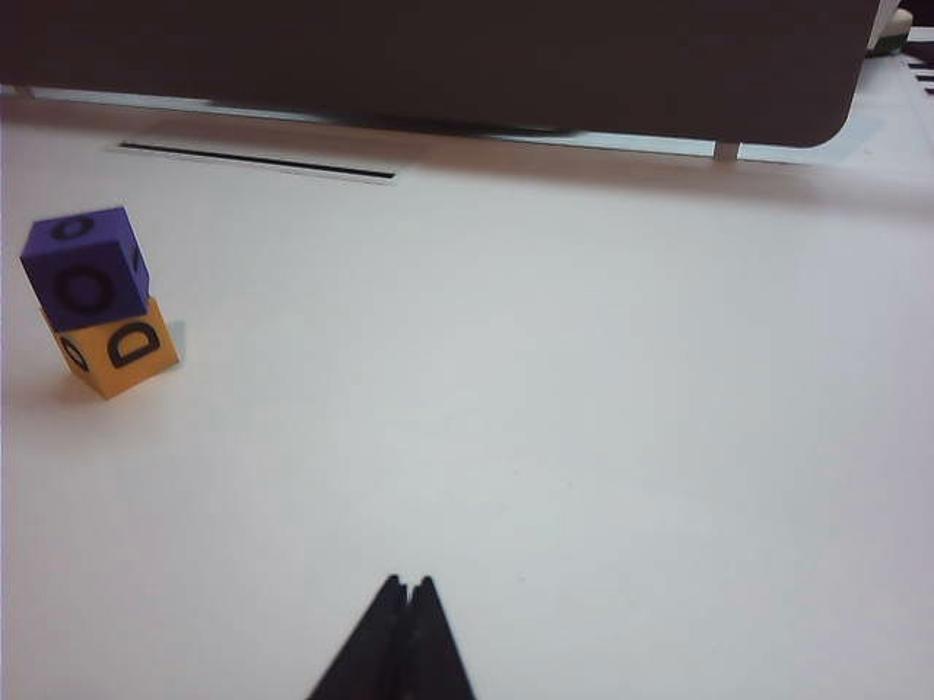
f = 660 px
the purple block seen at x=82, y=258 left/right of gripper ... left
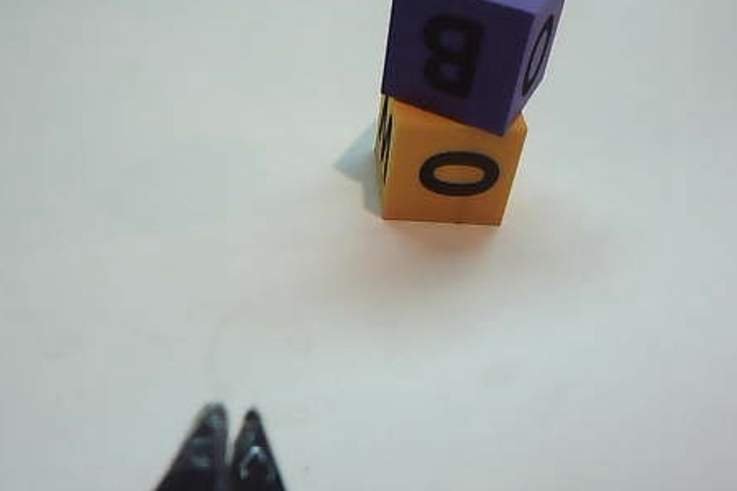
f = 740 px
the purple block seen at x=476, y=10 left/right of gripper ... right
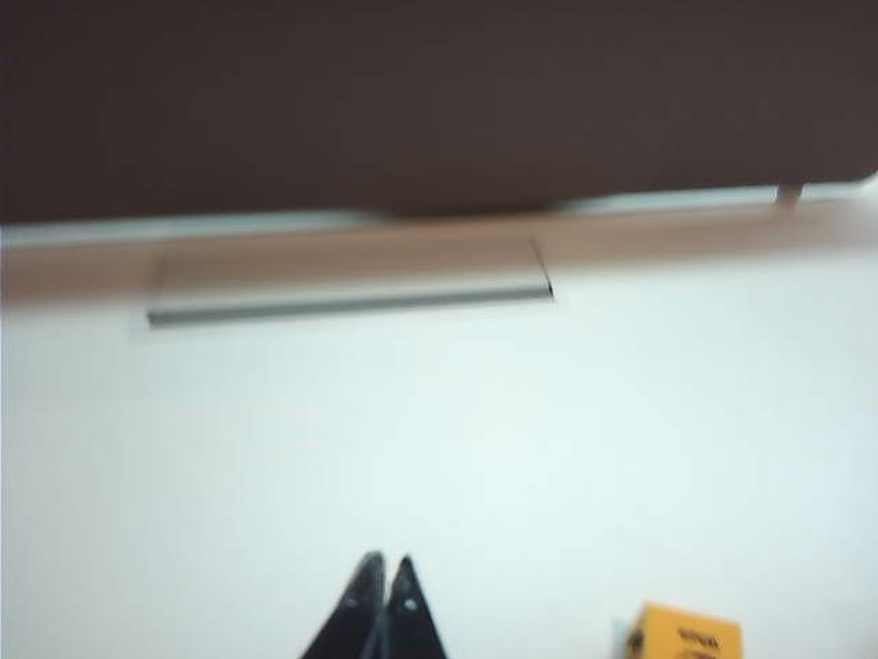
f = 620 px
the yellow block seen at x=666, y=632 left/right of gripper ... right
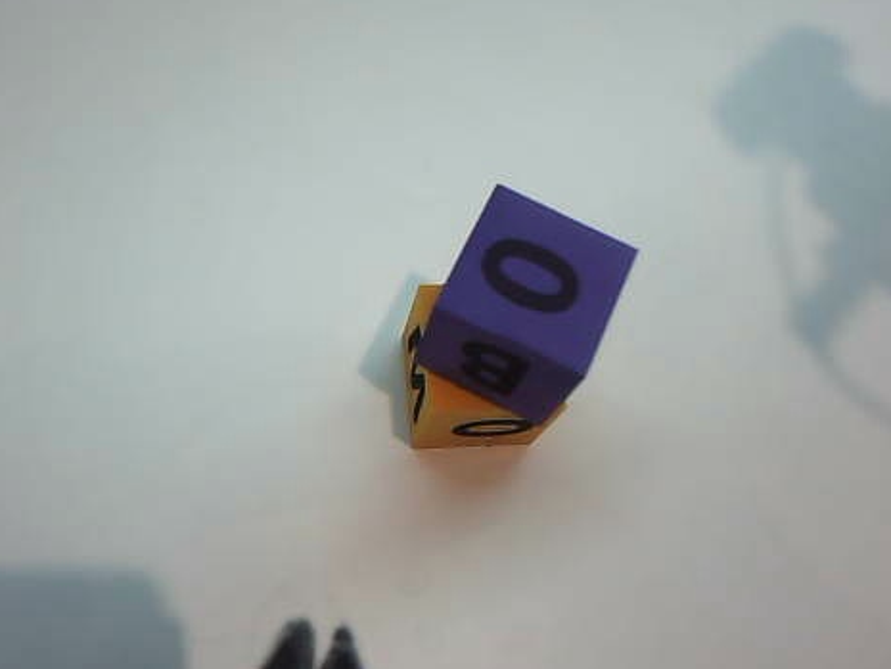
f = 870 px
the purple block seen at x=535, y=282 left/right of gripper ... right
